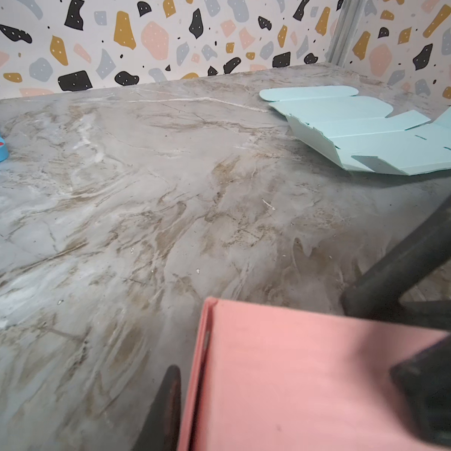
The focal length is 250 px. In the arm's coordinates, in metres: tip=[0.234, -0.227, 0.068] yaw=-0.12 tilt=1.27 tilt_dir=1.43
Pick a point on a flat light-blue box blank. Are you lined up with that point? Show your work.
Flat light-blue box blank: pixel (386, 136)
Where the gripper would land, going straight down: (193, 384)
Gap right in the picture ≈ 0.291 m
Gap up in the picture ≈ 0.329 m
Picture right, in the arm's axes = (cos(yaw), sin(yaw)) = (cos(-0.12), sin(-0.12)) = (0.993, -0.120)
Picture up, in the arm's axes = (-sin(yaw), cos(yaw)) = (0.120, 0.993)
Move = gap right × picture right + gap up × picture up = 0.291 × (0.993, -0.120) + 0.329 × (0.120, 0.993) = (0.328, 0.292) m
New position = tip + move = (0.234, -0.227) + (0.328, 0.292) = (0.562, 0.065) m
Length of the move = √(0.328² + 0.292²) = 0.439 m
Lined up (within 0.02 m)? 0.439 ≥ 0.02, so no
